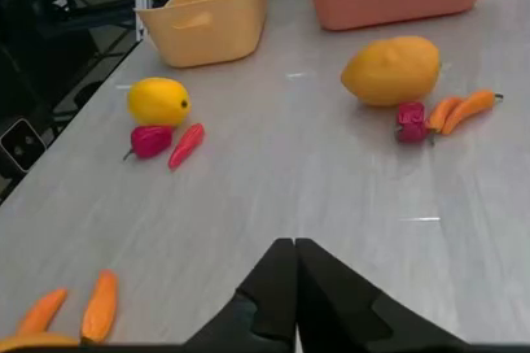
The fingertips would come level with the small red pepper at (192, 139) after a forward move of 27.3 cm.
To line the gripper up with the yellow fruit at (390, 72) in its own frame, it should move 9.4 cm right and 2.2 cm up.
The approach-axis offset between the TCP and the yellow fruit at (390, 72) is 23.9 cm.
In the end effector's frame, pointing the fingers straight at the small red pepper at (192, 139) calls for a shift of 6.8 cm left and 4.1 cm down.
